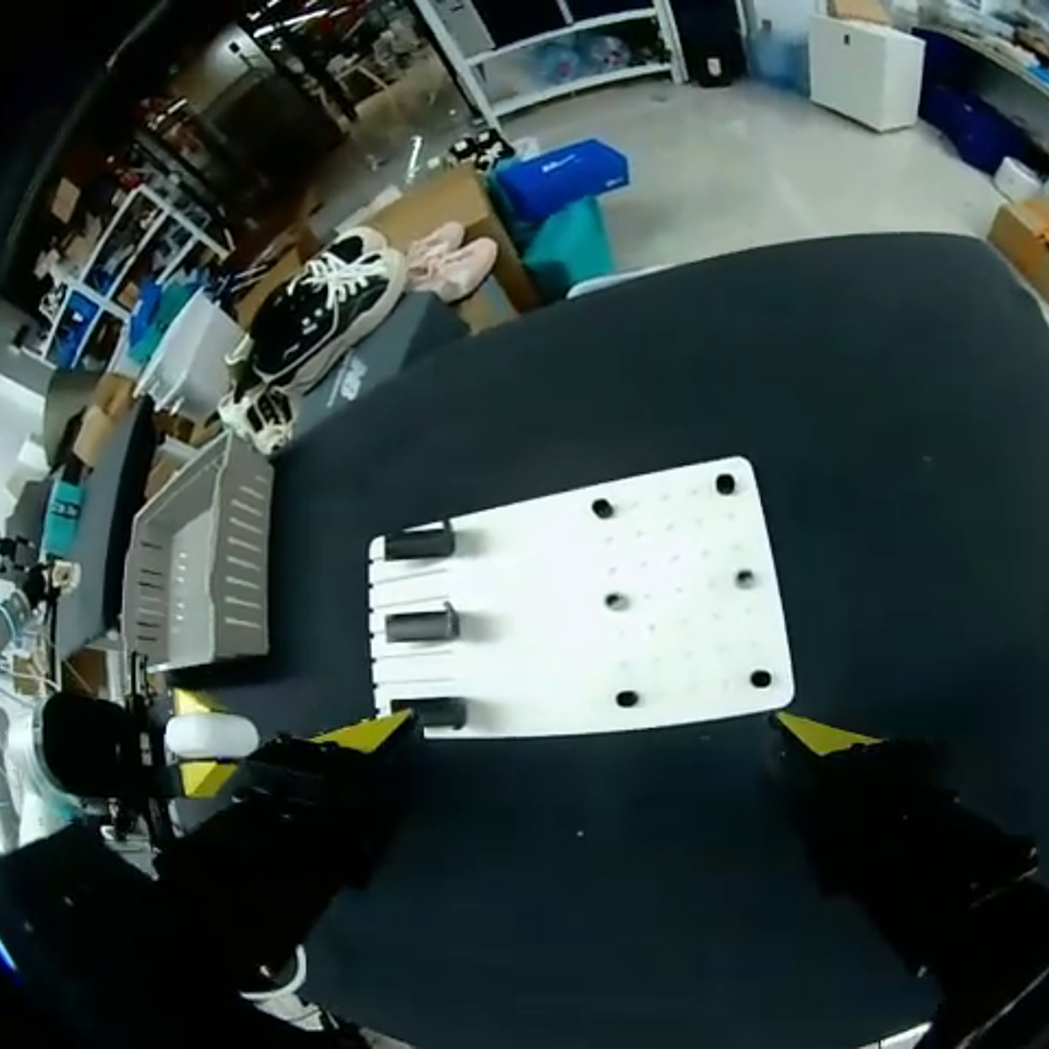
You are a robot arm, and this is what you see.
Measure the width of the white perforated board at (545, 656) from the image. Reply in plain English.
The real width of the white perforated board at (545, 656) is roughly 15.8 cm.
